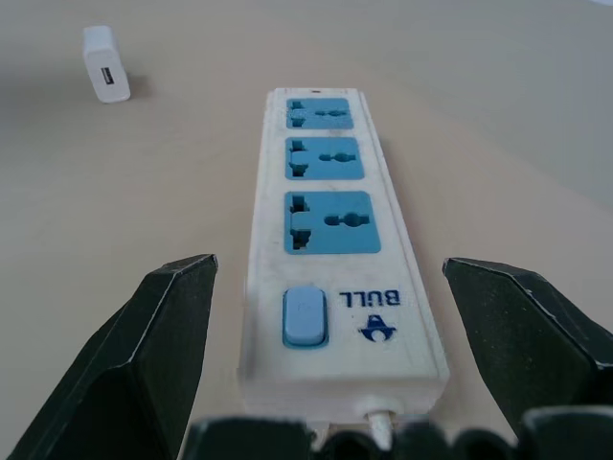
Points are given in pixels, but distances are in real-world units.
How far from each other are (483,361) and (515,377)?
18 mm

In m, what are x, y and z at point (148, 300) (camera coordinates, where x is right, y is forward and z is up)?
(-0.028, 0.069, -0.013)

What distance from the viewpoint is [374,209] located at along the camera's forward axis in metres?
0.142

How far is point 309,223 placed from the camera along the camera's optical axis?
0.439 ft

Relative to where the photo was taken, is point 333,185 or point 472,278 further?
point 333,185

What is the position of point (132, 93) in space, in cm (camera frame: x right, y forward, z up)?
(-12.9, 28.6, 10.4)

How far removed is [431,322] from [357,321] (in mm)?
21

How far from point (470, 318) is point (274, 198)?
0.079 metres

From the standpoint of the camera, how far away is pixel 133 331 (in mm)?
63

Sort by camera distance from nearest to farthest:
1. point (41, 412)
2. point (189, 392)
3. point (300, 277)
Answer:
1. point (41, 412)
2. point (189, 392)
3. point (300, 277)

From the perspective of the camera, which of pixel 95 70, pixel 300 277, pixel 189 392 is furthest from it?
pixel 95 70

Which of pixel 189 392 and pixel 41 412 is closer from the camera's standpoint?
pixel 41 412

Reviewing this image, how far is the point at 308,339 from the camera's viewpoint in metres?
0.100

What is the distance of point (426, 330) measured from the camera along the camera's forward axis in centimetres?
10.3

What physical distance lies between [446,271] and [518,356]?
4.8 centimetres

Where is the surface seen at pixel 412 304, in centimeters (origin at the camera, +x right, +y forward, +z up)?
(3.2, 11.1, -2.2)

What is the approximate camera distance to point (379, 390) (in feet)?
0.320

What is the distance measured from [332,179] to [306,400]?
0.085 meters

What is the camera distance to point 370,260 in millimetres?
122

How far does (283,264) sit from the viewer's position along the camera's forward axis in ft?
0.395

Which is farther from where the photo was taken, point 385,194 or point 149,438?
point 385,194

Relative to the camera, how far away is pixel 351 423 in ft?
0.337

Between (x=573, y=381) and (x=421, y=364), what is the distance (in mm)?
39
